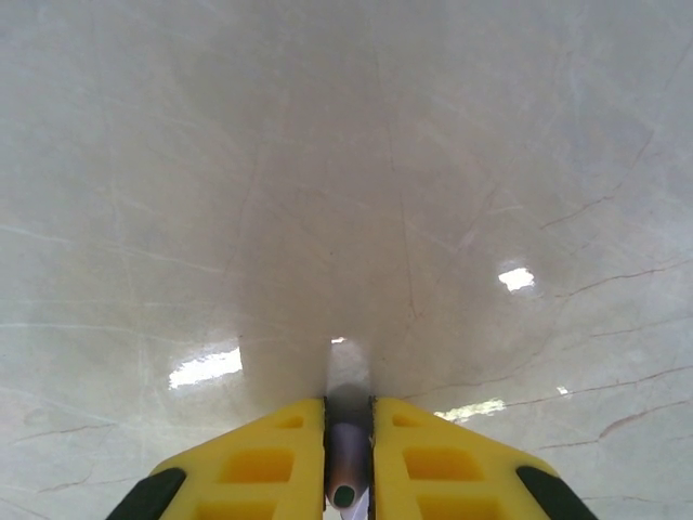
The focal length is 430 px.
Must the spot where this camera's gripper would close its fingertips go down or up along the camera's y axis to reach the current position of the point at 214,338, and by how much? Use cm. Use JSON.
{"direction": "up", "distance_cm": 2.0}

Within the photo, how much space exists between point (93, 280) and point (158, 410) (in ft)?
0.109

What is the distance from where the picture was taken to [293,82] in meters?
0.065

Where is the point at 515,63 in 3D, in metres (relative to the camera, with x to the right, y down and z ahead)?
(0.027, -0.030, 0.064)

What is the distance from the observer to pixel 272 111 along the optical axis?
0.219 ft

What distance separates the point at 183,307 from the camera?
8.2 cm

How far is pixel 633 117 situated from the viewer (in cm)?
6.8

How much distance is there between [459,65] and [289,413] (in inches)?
2.64

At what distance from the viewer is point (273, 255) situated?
77 millimetres

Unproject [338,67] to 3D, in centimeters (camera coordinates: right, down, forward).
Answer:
(0.0, -2.9, 6.4)

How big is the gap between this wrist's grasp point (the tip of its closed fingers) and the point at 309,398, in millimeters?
10

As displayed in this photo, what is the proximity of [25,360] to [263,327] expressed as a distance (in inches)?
2.00

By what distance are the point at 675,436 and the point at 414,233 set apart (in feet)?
0.268

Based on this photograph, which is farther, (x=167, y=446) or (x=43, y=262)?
(x=167, y=446)

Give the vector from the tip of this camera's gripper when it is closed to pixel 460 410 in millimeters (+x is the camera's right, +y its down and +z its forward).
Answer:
(25, -2, 1)

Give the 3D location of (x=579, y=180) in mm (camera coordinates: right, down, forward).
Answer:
(41, -14, 72)

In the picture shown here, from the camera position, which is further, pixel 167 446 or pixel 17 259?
pixel 167 446

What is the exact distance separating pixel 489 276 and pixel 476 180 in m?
0.019

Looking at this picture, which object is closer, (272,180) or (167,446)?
(272,180)

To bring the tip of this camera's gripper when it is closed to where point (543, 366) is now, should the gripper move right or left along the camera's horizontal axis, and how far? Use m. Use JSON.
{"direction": "right", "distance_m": 0.041}

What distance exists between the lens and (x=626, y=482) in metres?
0.105

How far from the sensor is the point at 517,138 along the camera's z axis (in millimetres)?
69

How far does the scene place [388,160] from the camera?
7.0 cm

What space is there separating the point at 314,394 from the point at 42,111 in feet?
0.235

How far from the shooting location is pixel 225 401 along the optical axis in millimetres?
92
